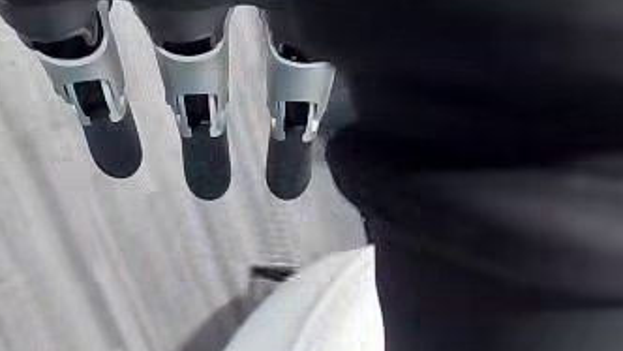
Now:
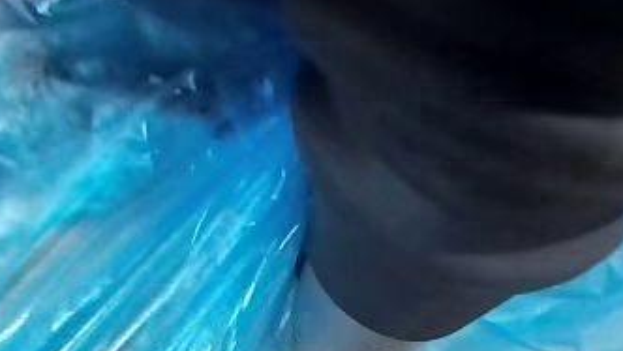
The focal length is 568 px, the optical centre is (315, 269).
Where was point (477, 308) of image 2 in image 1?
on the gripper
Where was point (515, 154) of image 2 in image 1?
on the gripper
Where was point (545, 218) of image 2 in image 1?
on the gripper
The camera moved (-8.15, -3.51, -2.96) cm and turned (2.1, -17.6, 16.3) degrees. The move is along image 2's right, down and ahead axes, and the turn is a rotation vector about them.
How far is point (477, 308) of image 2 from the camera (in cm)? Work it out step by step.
Match in image 1: it moves with the camera, so can't triangulate
Depth ≈ 7.9 cm
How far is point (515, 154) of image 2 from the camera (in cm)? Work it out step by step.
Match in image 1: it moves with the camera, so can't triangulate
Depth ≈ 5.4 cm
